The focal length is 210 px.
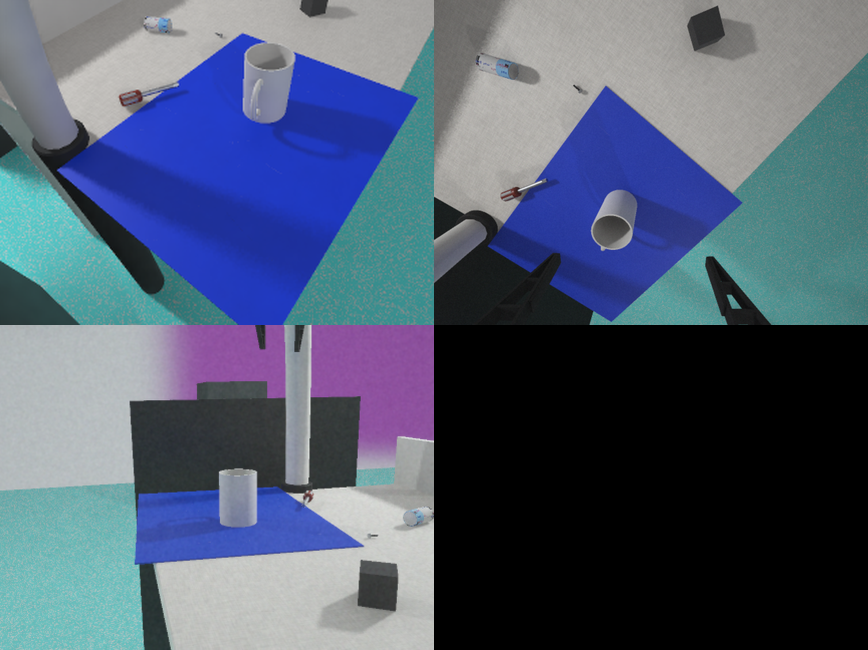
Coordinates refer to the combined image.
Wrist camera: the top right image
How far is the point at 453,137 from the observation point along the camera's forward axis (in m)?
0.479

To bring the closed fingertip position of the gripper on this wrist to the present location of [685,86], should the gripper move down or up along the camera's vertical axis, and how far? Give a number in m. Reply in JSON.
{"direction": "up", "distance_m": 0.223}

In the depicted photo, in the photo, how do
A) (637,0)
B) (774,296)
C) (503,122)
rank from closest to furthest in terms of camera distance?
(637,0)
(503,122)
(774,296)

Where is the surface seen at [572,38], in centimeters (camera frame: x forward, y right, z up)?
(41.5, -15.3, 24.4)

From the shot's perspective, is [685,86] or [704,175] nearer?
[685,86]

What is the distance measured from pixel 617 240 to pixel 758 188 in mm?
1172

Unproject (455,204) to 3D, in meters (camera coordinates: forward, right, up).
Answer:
(0.530, -0.488, -0.104)

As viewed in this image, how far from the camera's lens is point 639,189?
1.659 ft

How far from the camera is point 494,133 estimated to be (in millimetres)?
474

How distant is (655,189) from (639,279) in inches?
10.75

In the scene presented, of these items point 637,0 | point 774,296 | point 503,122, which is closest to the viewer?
point 637,0

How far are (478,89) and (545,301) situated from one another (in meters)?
0.708

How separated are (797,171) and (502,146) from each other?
1.492 meters

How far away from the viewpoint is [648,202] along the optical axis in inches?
20.29

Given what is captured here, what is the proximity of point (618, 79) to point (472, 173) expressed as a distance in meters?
0.416

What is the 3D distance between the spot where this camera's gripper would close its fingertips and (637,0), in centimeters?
44.6

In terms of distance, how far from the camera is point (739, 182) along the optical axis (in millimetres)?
499

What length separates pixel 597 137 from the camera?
18.50 inches

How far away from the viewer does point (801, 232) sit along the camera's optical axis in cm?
143.3

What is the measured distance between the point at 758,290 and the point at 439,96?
2016 millimetres

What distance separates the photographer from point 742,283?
5.158 ft

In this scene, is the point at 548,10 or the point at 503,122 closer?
the point at 548,10

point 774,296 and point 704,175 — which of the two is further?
point 774,296

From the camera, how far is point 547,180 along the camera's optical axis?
1.600ft

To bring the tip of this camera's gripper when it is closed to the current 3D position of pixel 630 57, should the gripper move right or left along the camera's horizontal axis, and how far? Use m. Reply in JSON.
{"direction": "left", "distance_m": 0.028}

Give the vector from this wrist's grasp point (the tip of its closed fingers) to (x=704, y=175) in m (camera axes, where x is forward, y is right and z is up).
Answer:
(0.347, 0.137, 0.035)

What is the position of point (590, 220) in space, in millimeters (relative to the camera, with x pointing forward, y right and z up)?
(533, -151, -147)
